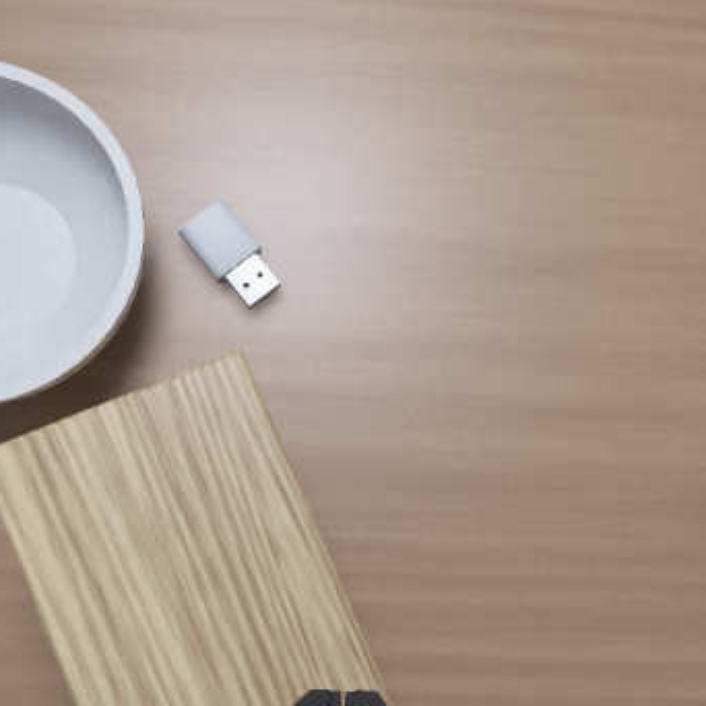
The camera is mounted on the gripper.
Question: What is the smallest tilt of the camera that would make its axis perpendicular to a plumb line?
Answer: 79°

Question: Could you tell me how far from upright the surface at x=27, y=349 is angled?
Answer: 57°

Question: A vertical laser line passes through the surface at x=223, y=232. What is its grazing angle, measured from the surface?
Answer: 89°

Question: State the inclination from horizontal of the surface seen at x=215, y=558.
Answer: 0°

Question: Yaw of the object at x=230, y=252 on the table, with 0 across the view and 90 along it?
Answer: 51°

